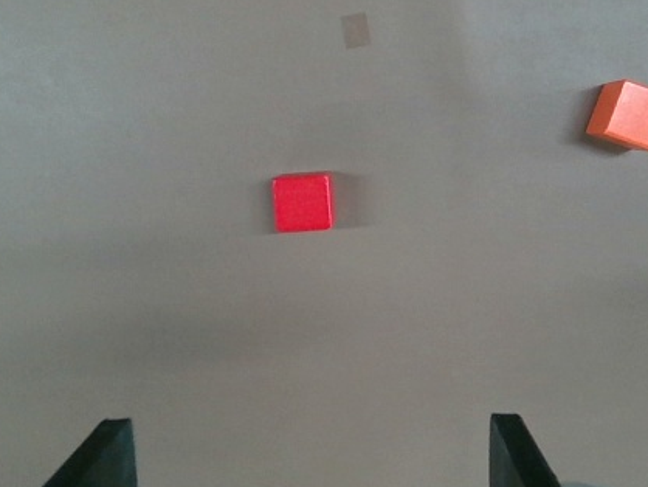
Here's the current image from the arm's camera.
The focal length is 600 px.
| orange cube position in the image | column 631, row 117 |
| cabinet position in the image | Not in the image |
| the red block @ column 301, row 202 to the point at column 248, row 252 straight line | 3.6 inches |
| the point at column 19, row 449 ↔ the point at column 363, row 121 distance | 19.1 inches |
